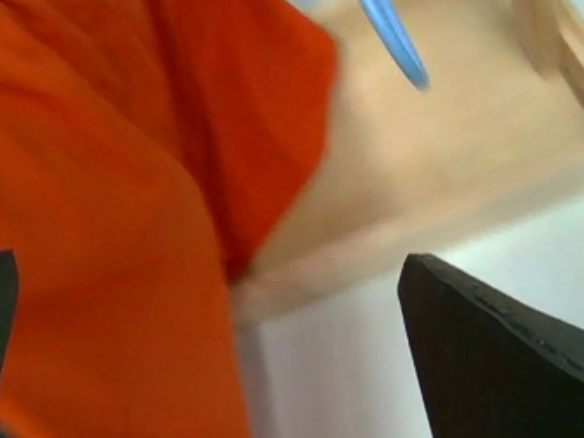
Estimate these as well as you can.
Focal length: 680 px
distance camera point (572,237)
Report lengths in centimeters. Around 52.5 cm
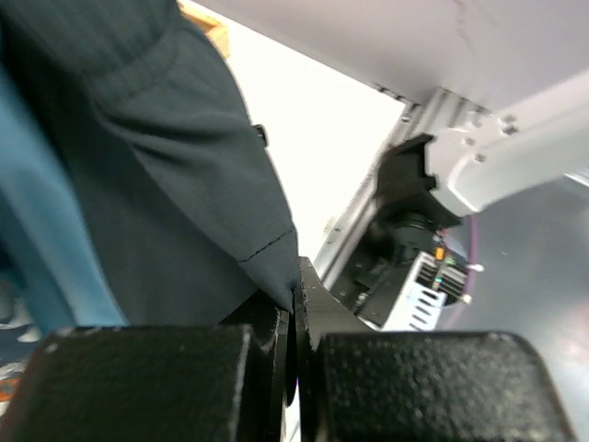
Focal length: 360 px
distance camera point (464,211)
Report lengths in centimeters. Around 29.1 cm
